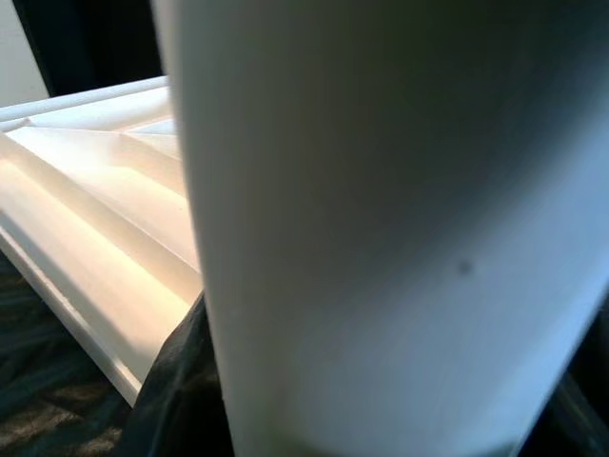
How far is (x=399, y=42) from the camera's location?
4.0 cm

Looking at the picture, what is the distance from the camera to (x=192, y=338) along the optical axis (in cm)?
6.5

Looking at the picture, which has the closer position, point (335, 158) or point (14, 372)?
point (335, 158)

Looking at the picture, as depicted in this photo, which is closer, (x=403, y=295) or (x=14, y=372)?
(x=403, y=295)

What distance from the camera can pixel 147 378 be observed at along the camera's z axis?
2.40 inches

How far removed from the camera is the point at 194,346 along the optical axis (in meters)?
0.064

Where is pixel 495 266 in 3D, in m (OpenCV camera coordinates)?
(0.026, 0.006, 0.052)

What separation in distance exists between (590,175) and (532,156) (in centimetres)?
1.0

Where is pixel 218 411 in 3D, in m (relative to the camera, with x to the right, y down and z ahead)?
(-0.013, 0.030, 0.061)

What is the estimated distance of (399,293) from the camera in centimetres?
5.2

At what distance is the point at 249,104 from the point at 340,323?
0.032m

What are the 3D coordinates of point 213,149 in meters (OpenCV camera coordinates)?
(-0.013, -0.010, 0.055)

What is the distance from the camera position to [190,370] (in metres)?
0.060

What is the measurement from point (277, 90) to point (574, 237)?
0.045 metres

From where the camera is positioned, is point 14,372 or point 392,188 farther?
point 14,372

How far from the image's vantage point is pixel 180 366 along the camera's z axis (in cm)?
6.1

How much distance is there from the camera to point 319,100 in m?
0.045

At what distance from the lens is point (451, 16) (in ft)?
0.127
